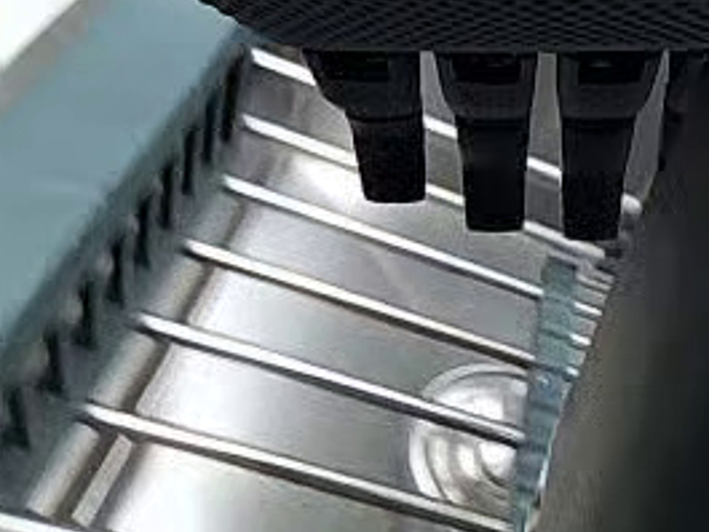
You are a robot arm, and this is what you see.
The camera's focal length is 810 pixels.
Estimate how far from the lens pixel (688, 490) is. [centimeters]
Maybe 6.9cm.

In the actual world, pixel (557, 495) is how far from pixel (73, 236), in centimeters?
Best guess: 11.5cm.

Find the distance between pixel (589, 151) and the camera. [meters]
Somewhere near 0.162m.

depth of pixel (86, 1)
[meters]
Somewhere near 0.203m.

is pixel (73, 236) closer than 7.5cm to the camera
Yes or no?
No.

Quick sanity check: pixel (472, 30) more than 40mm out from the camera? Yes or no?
Yes.

